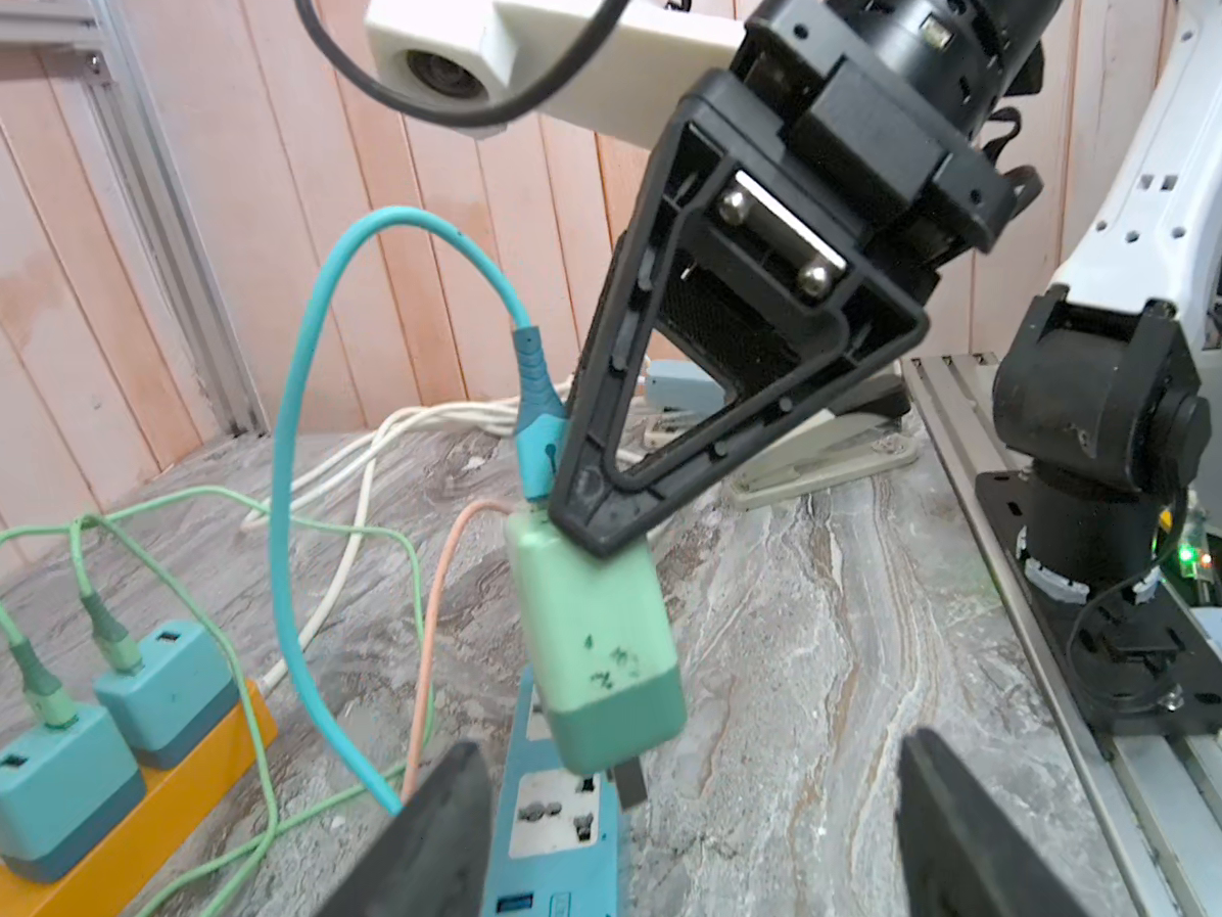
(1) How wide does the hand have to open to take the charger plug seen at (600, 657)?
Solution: 29 millimetres.
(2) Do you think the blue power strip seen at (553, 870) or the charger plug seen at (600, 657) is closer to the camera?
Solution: The charger plug.
